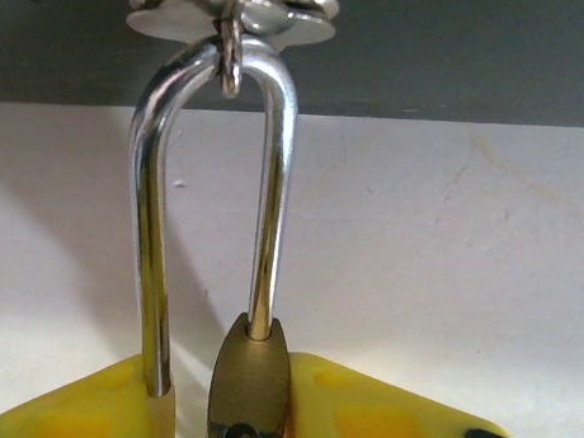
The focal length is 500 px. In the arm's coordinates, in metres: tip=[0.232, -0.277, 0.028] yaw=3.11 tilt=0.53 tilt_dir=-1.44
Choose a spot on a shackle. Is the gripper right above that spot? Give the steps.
Shackle: at (197, 64)
Where the gripper would land: (227, 381)
Error right in the image ~ 0.000 m
Error up in the image ~ 0.048 m
Image right, in the arm's axes = (cos(yaw), sin(yaw)) = (cos(3.11), sin(3.11)) = (-1.000, 0.032)
Image up, in the arm's axes = (-sin(yaw), cos(yaw)) = (-0.032, -1.000)
Move = error right * image right + error up * image up = 0.000 * (-1.000, 0.032) + 0.048 * (-0.032, -1.000) = (-0.002, -0.048) m
New position = tip + move = (0.232, -0.277) + (-0.002, -0.048) = (0.230, -0.325) m
Length of the move = sqrt((-0.002)**2 + (-0.048)**2) = 0.048 m
Lined up (within 0.02 m)? 0.048 >= 0.02, so no
